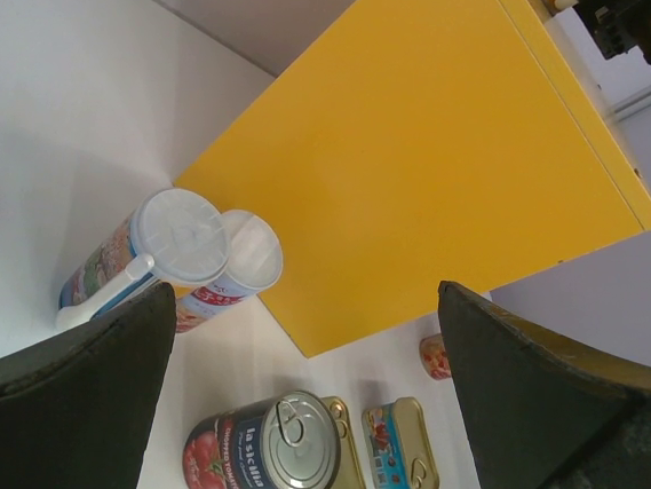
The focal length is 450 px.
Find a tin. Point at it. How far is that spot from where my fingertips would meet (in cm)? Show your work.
Where the fingertips would meet: at (305, 293), depth ≈ 14.9 cm
Tin: at (269, 451), depth ≈ 29.6 cm
Forward = object depth − fingertip depth = 29.6 − 14.9 = 14.7 cm
Right of the fingertips ≈ -2.6 cm
Down from the fingertips ≈ 12.4 cm
Total distance = √(forward² + right² + down²) = √(14.7² + (-2.6)² + 12.4²) = 19.4 cm
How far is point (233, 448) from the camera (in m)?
0.314
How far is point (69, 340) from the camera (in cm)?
9.6
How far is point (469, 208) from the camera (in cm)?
33.7
